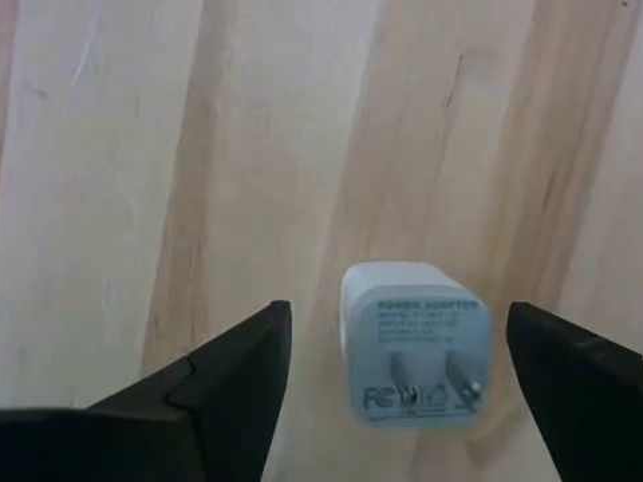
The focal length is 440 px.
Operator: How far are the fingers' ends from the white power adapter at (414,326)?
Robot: 16 mm
